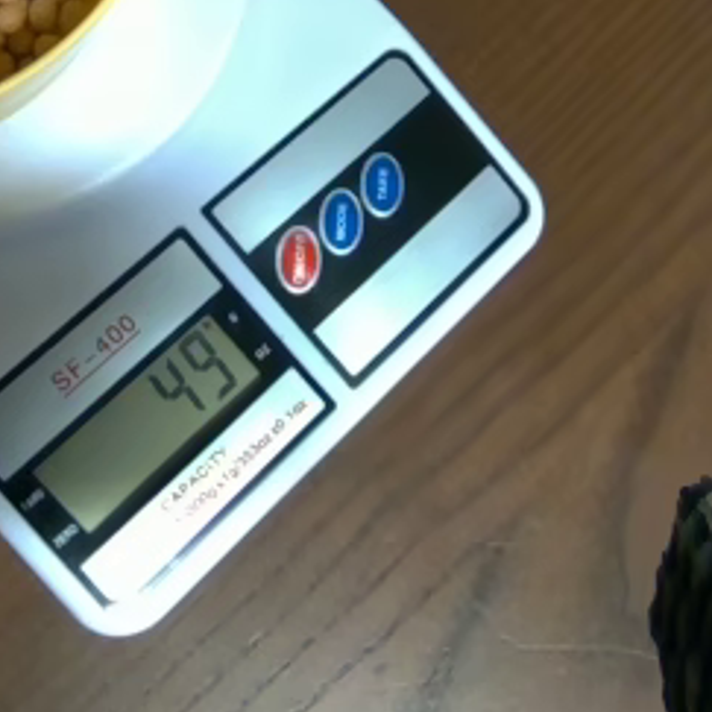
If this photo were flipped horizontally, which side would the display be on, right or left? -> right
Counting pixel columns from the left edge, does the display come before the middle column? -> yes
